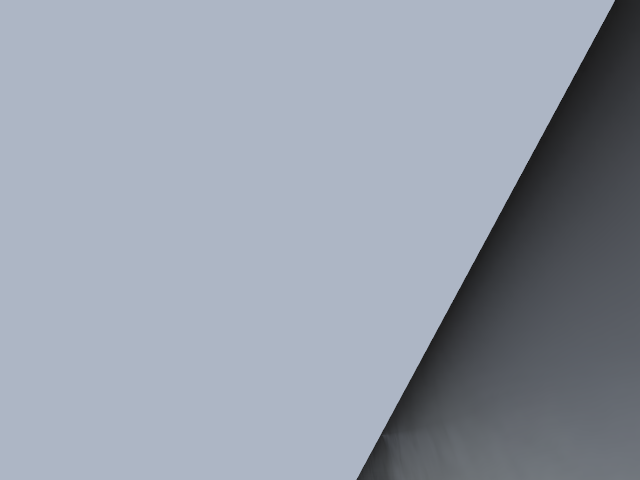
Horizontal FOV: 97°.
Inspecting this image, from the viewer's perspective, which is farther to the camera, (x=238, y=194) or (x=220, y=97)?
(x=238, y=194)

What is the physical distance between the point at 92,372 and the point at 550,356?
0.25 m

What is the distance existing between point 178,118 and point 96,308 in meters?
0.11

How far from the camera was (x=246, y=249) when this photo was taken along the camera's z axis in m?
0.13

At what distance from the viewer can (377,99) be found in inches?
3.55

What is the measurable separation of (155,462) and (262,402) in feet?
0.71

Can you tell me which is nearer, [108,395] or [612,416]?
[612,416]

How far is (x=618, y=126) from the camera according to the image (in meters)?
0.07

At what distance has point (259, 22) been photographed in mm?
74

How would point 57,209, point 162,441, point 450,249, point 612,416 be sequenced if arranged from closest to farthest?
point 612,416 → point 57,209 → point 450,249 → point 162,441

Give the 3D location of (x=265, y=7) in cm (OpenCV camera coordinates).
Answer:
(-1.4, -5.9, 7.2)

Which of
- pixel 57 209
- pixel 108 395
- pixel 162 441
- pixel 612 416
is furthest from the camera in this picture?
pixel 162 441

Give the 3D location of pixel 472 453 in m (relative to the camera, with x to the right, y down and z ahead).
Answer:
(0.078, 0.109, 0.145)

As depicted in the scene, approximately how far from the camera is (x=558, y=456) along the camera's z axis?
95mm

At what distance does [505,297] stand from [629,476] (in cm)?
5.6

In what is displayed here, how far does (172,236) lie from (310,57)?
86 millimetres

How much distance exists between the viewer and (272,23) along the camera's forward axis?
0.244ft

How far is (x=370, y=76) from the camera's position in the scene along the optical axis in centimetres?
8.6

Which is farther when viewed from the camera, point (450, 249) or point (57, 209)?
point (450, 249)

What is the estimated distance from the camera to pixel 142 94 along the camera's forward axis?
0.08 m

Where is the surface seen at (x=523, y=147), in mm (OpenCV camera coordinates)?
(77, -35, 108)

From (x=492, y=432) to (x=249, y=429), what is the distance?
0.839 feet

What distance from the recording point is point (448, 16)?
3.06 inches
